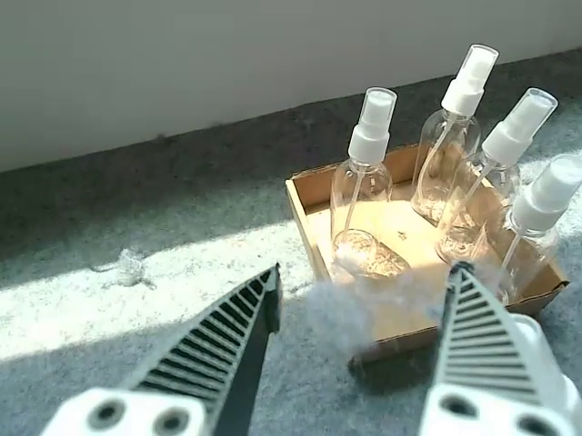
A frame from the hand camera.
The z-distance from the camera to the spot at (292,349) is 11.6 inches.
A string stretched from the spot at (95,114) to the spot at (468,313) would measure 16.1 inches.
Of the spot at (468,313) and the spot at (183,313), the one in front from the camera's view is the spot at (468,313).
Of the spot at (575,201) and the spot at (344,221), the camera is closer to the spot at (344,221).
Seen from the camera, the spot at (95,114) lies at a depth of 16.1 inches.
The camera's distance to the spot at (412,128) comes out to 16.8 inches.
